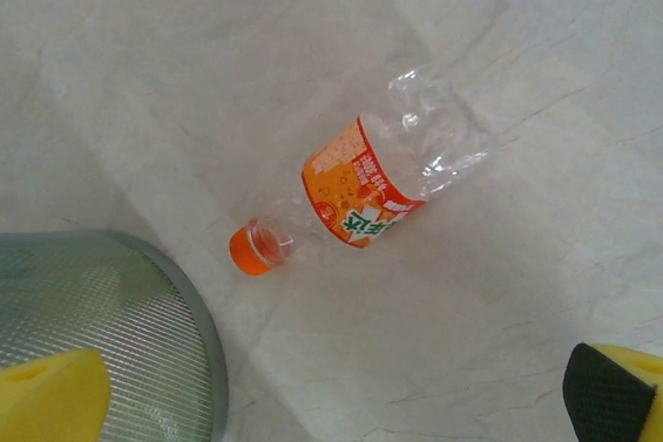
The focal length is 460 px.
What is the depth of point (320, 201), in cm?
22.7
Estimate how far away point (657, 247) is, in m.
0.224
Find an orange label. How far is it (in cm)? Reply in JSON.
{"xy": [353, 198], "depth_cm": 21.9}
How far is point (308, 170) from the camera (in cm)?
23.6
